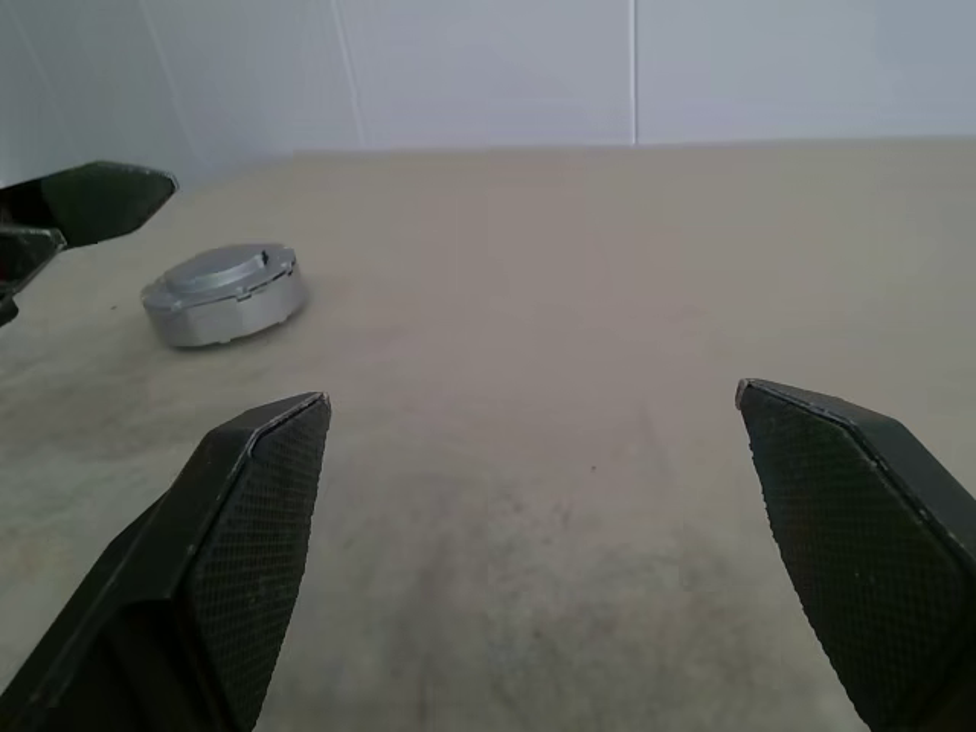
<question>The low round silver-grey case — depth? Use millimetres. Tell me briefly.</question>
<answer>The camera is 316 millimeters from the low round silver-grey case.</answer>
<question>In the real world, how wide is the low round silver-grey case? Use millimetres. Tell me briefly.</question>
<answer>Just about 82 millimeters.</answer>
